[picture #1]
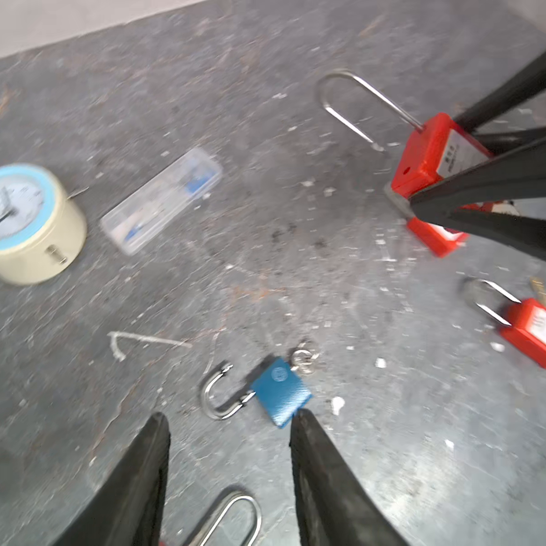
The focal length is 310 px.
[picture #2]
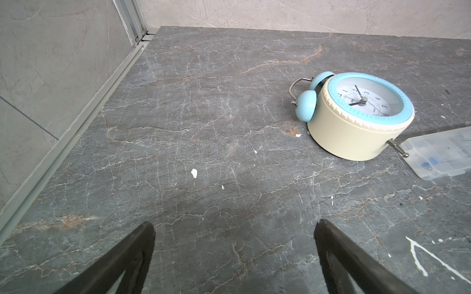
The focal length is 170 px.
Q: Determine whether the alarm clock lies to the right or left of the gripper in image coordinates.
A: Right
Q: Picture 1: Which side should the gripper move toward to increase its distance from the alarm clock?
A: Right
